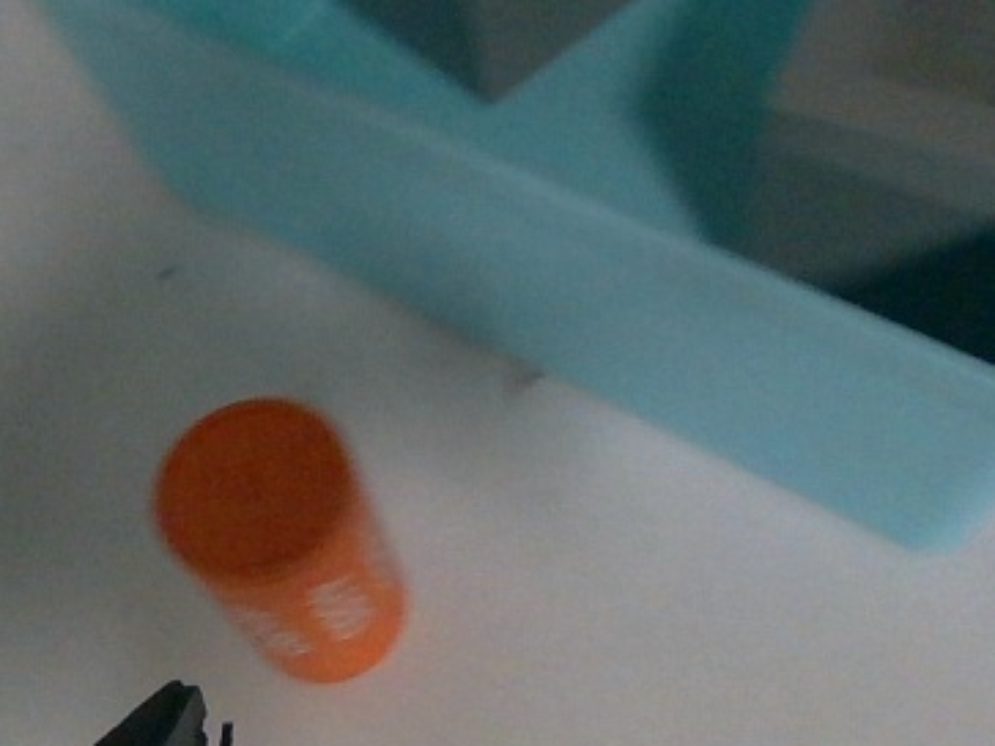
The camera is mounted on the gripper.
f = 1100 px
Operator: How far does the camera sit from the orange cylinder at (286,536) (cm)? Return JSON.
Robot: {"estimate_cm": 23.5}
Operator: State whether the orange cylinder at (286,536) appears left or right of the gripper. Return JSON.
Robot: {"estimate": "left"}
